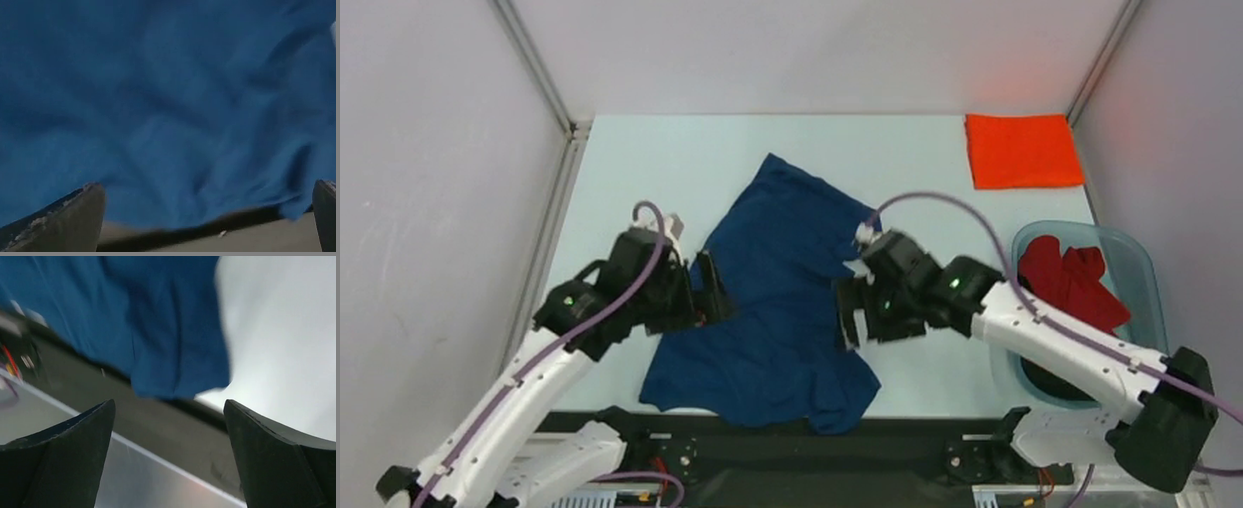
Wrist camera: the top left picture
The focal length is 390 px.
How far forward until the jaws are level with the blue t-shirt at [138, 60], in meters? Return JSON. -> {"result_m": 0.150}
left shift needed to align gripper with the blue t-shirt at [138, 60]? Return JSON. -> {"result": true}
